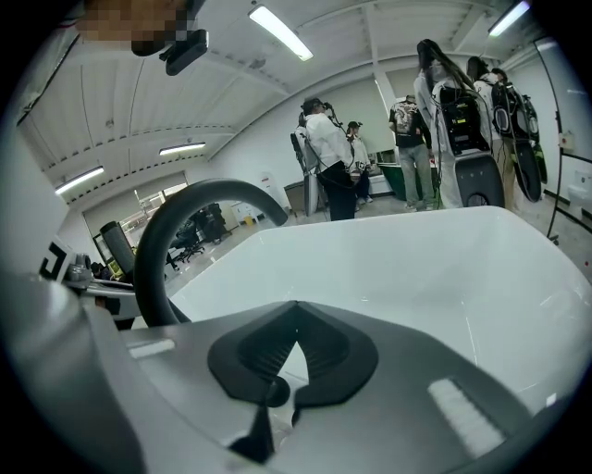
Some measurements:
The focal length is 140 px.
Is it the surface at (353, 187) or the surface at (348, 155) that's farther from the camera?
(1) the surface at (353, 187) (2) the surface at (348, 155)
1
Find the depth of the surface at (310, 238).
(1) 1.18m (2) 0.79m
2
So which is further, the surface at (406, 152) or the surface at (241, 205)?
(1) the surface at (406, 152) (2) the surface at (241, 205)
2
